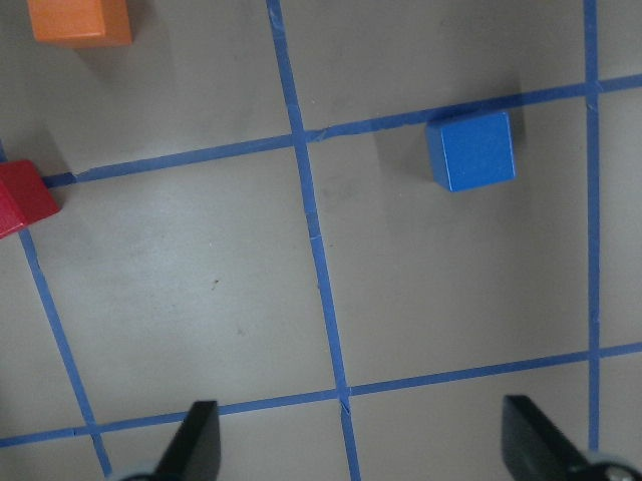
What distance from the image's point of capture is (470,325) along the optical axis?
42.6cm

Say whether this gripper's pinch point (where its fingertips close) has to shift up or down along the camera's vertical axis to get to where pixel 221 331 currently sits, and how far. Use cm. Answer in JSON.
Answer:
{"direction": "down", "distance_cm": 2.5}

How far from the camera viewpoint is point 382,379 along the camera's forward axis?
0.441 meters

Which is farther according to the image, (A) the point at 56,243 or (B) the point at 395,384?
(B) the point at 395,384

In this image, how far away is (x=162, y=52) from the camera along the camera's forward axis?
0.361 meters

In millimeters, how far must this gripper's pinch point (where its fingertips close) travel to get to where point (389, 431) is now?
328

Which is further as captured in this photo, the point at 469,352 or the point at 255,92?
the point at 469,352

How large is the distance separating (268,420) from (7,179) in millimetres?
305

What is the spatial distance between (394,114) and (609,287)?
0.249 m

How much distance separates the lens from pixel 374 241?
0.404m

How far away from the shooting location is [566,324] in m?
0.427

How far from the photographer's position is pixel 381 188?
0.391m

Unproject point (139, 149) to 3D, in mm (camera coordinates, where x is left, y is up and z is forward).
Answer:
(149, 74, 381)

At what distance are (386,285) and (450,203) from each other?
90 millimetres

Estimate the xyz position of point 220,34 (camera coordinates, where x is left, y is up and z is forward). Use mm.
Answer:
(79, 158, 357)

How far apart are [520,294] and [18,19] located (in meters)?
0.468

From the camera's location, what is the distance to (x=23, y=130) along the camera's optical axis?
0.376 m

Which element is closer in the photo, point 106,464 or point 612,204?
point 612,204

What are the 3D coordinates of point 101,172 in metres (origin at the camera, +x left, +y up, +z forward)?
(0.183, 0.056, 0.386)

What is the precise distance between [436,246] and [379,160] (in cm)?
9.0

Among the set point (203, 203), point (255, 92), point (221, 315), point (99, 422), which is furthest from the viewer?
point (99, 422)

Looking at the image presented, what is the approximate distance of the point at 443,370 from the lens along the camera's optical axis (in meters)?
0.439

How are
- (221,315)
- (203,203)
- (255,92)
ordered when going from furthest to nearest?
(221,315) → (203,203) → (255,92)

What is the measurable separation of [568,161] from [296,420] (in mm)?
338

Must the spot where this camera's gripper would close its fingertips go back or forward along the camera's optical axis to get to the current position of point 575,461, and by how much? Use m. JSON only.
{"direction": "back", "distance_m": 0.050}

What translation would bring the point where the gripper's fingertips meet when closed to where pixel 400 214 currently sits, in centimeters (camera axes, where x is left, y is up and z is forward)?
(-5.4, 7.9, 23.7)

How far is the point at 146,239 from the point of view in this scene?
40.2 cm
